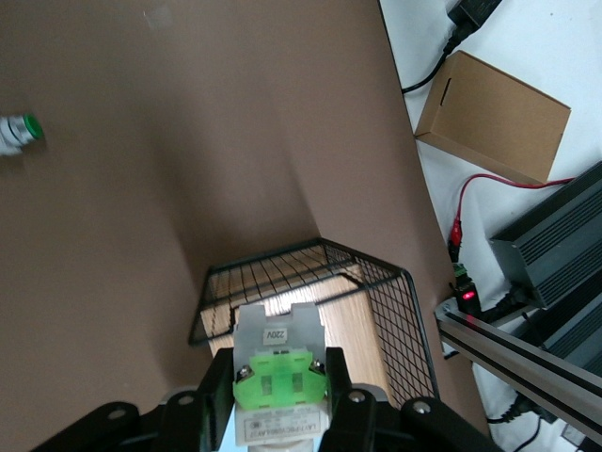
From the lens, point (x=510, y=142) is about 20in away.
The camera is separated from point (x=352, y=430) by 4in.
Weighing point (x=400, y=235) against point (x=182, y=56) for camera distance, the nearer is point (x=182, y=56).
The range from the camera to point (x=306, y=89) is 19in.
